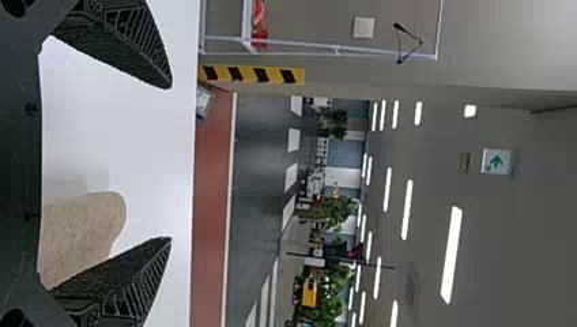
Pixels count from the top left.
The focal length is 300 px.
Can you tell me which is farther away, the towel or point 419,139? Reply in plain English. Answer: The more distant is point 419,139.
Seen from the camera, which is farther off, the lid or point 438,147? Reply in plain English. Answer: I can't tell, because I don't see any lid.
